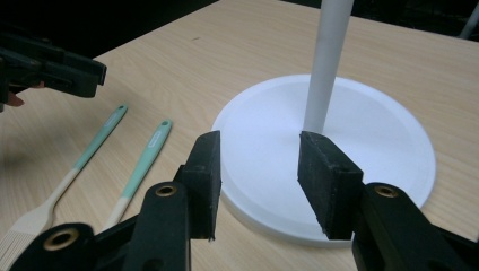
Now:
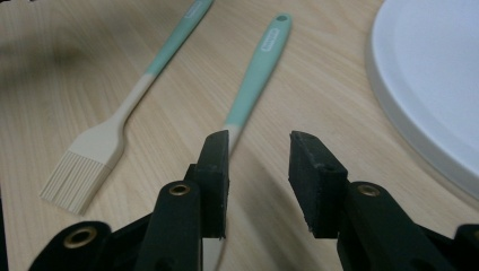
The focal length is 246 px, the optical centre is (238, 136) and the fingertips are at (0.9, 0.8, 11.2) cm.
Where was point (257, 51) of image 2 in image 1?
[146, 147]
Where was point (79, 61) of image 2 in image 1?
[24, 163]
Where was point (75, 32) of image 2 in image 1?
[22, 140]
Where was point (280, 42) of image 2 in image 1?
[161, 139]
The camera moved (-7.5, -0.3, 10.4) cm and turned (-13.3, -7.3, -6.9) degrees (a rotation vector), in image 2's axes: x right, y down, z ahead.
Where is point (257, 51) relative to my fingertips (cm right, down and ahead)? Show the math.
Same point in image 1: (146, 147)
Lens distortion: small
Corrected for the turn = (146, 147) rotated by (13.3, 7.3, 6.9) degrees = (182, 81)
Parallax in x = 182 - 257 = -75 px
Pixels from centre = 182 - 238 = -56 px
Depth = (focal length * move right - pixels from centre * move ahead) / parallax = (246 * (-7.5) - (-56) * 10.4) / (-75) = (-1845 - (-582.4)) / (-75) = -1262.6 / (-75) = 16.8 cm
Right of the camera = (x - centre x) * depth / focal length = (257 - 238) * 16.8 / 246 = 1.3 cm
Down from the camera = (y - centre y) * depth / focal length = (51 - 136) * 16.8 / 246 = -5.8 cm
Offset = (right, down, depth) - fingertips = (1.3, -5.8, 16.8) - (0.9, 0.8, 11.2) = (0.4, -6.6, 5.6) cm
Between the fingers? no
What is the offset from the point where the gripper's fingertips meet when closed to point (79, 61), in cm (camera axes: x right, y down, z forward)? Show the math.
Same point in image 1: (24, 163)
Lens distortion: small
Corrected for the turn = (24, 163) rotated by (13.3, 7.3, 6.9) degrees = (73, 84)
Parallax in y = 84 - 61 = 23 px
Pixels from centre = 84 - 136 = -52 px
Depth = (focal length * move down - pixels from centre * move ahead) / parallax = (246 * (-0.3) - (-52) * 10.4) / 23 = (-73.8 - (-540.8)) / 23 = 467 / 23 = 20.3 cm
Right of the camera = (x - centre x) * depth / focal length = (79 - 238) * 20.3 / 246 = -13.1 cm
Down from the camera = (y - centre y) * depth / focal length = (61 - 136) * 20.3 / 246 = -6.2 cm
Offset = (right, down, depth) - fingertips = (-13.1, -6.2, 20.3) - (0.9, 0.8, 11.2) = (-14.0, -7.0, 9.1) cm
Between the fingers? no
